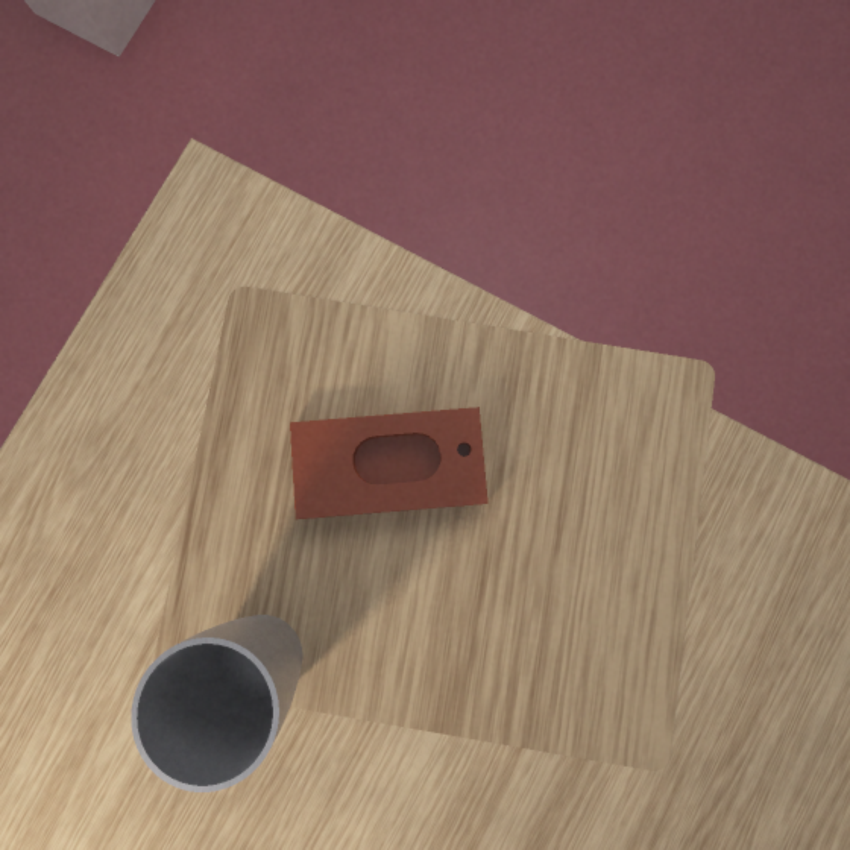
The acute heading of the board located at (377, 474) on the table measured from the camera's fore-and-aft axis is 87 degrees.
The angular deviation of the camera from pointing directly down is 6 degrees.
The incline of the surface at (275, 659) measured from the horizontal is 87 degrees.
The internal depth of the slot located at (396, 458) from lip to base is 1.5 centimetres.
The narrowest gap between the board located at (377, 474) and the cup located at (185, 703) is 7.1 centimetres.
